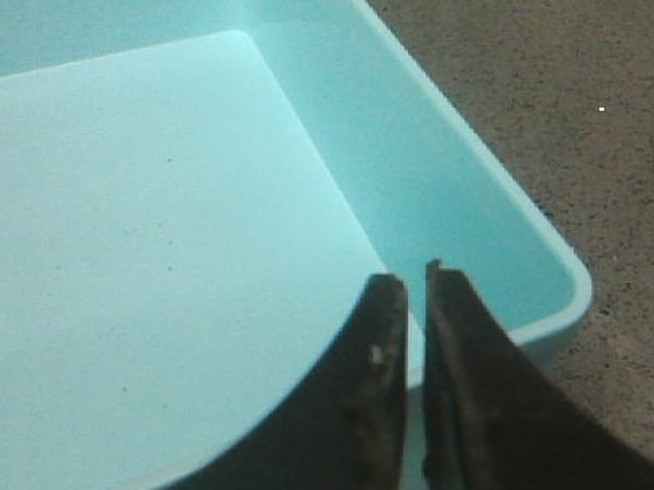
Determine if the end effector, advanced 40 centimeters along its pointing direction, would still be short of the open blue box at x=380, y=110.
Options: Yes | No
No
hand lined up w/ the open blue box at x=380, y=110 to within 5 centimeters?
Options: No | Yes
Yes
